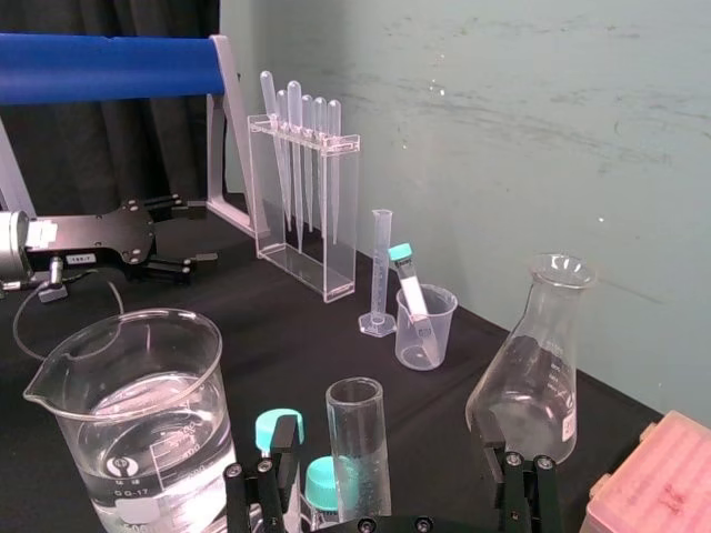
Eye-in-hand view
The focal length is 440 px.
closer one? the spot at pixel column 676, row 148 / the spot at pixel column 148, row 179
The spot at pixel column 676, row 148
Which object lies further away from the lens, the spot at pixel column 260, row 107 or the spot at pixel column 174, row 438?
The spot at pixel column 260, row 107
Relative to the camera, is the spot at pixel column 563, row 70 farther off than the spot at pixel column 494, row 268?
No
From this vantage point, how far off is the spot at pixel column 179, row 394 in cm?
22.2 centimeters
How far does the spot at pixel column 148, row 179 sit from the spot at pixel column 174, row 438 in cm?
93.7 centimeters
